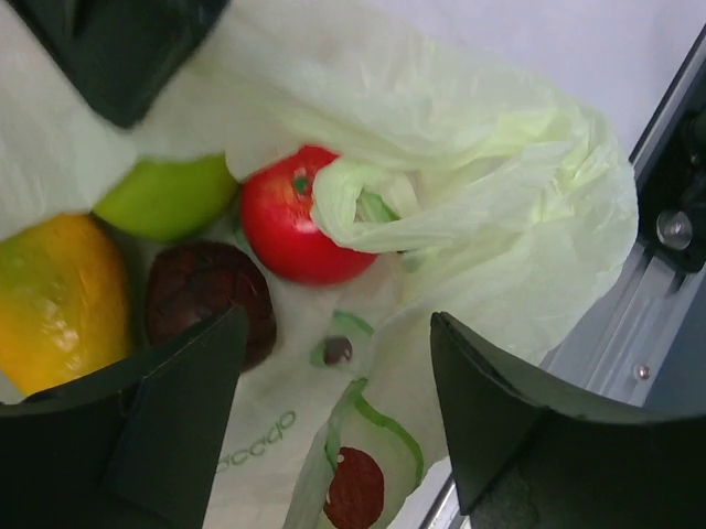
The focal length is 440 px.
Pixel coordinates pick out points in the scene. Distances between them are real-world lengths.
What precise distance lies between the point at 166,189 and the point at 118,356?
0.249ft

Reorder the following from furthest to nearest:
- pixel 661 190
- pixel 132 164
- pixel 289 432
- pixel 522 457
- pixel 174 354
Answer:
pixel 661 190 → pixel 289 432 → pixel 132 164 → pixel 174 354 → pixel 522 457

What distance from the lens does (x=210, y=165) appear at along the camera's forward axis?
19.5cm

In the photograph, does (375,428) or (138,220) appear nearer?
(375,428)

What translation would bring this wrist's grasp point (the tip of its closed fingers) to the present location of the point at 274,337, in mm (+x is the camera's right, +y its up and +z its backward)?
(-32, -16, -62)

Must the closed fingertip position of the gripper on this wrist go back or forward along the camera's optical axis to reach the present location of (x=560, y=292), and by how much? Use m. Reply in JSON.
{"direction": "forward", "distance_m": 0.023}

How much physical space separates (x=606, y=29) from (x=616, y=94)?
55 millimetres

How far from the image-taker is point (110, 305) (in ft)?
0.621

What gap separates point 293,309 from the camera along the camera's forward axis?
25.6 centimetres

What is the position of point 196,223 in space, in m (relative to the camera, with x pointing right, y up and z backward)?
(-0.075, 0.023, -0.211)

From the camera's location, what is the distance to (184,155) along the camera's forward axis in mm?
185

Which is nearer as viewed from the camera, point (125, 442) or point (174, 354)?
point (125, 442)

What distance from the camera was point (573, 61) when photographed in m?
0.324

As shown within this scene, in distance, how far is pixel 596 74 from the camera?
0.326 metres

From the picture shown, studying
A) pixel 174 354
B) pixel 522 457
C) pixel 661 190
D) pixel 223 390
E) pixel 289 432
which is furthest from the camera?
pixel 661 190

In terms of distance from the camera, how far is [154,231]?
0.204 meters

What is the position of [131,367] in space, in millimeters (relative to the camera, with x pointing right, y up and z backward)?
(-47, -21, -92)

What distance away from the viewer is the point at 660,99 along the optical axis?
0.333m

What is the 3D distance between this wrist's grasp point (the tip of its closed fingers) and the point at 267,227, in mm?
73

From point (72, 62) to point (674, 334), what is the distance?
37.3 cm

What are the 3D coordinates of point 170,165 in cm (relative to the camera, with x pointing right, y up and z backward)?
(-7.7, 4.5, -18.5)

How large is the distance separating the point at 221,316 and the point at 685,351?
0.328 meters

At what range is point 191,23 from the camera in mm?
100

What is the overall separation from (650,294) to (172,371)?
12.97 inches

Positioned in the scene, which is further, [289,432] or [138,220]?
[289,432]

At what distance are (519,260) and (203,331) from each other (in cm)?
12.4

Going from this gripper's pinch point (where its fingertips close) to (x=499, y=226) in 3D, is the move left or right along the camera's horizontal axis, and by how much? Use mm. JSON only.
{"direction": "right", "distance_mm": 67}
